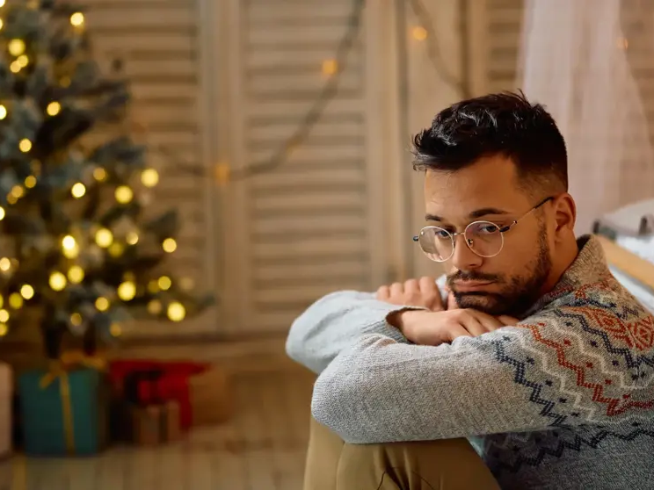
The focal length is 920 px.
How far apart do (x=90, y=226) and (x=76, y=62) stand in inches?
20.7

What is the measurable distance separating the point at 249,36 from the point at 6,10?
34.0 inches

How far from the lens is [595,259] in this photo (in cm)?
136

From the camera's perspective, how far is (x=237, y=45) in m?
3.24

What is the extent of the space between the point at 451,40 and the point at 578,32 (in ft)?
4.00

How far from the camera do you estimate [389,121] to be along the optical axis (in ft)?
10.9

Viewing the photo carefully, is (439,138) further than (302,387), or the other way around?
(302,387)

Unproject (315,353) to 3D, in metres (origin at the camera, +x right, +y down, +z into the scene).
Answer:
(-0.02, 0.19, 1.58)

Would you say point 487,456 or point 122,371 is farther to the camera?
point 122,371

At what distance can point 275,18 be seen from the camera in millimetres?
3243

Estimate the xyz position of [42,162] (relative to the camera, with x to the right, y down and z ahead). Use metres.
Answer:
(-0.85, -0.25, 2.74)

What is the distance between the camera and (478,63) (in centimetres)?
329

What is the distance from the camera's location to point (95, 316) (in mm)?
2676

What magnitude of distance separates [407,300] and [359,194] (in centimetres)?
179

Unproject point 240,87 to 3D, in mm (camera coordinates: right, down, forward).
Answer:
(-307, -559, 3257)

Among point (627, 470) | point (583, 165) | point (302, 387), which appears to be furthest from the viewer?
point (302, 387)

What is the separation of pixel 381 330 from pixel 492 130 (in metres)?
0.34

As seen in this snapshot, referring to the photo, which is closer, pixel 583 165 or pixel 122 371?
pixel 583 165

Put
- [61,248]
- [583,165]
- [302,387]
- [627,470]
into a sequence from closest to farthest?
1. [627,470]
2. [583,165]
3. [61,248]
4. [302,387]

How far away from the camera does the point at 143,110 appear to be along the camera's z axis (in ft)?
10.6

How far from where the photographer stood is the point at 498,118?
1.30 m

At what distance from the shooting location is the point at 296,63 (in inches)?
129

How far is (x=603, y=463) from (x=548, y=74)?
112 centimetres
